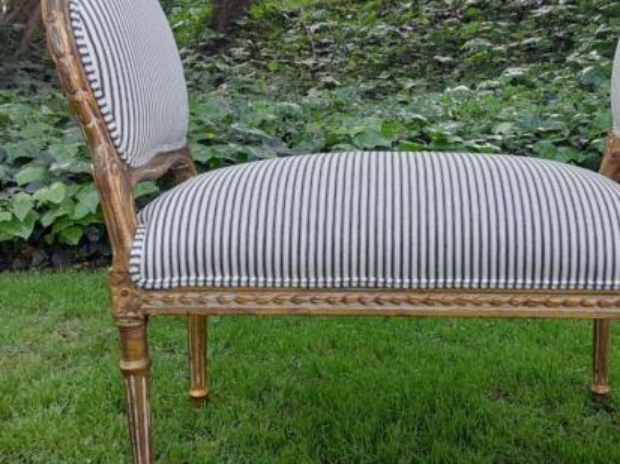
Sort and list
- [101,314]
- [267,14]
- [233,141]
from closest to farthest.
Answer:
[101,314] → [233,141] → [267,14]

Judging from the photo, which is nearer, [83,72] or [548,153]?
[83,72]

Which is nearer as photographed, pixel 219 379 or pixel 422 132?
pixel 219 379

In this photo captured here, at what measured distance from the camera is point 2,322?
219 centimetres

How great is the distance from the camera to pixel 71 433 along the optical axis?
5.19 ft

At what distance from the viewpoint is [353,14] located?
5829 millimetres

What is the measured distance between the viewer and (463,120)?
9.93 feet

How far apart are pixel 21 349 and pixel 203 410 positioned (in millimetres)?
634

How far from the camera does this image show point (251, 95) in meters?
3.89

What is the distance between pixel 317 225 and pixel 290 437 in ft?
1.99

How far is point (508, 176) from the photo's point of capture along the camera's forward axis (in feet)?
3.82

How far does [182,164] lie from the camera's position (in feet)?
5.31

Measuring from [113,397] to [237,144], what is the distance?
1.26 meters

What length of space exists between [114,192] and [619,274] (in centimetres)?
73

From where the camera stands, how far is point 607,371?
1609mm

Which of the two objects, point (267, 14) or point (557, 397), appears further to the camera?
point (267, 14)

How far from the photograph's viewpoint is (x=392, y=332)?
2.05m

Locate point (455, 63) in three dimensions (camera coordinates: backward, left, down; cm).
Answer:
(-466, -90, -104)

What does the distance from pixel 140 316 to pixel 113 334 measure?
0.97 meters

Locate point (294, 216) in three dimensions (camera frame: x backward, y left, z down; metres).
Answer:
(-1.11, 0.02, -0.02)

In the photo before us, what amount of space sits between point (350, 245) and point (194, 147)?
5.56 feet

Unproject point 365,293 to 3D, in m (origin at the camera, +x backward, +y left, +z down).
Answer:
(-1.12, -0.08, 0.09)

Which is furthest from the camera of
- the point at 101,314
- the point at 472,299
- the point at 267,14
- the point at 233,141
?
the point at 267,14
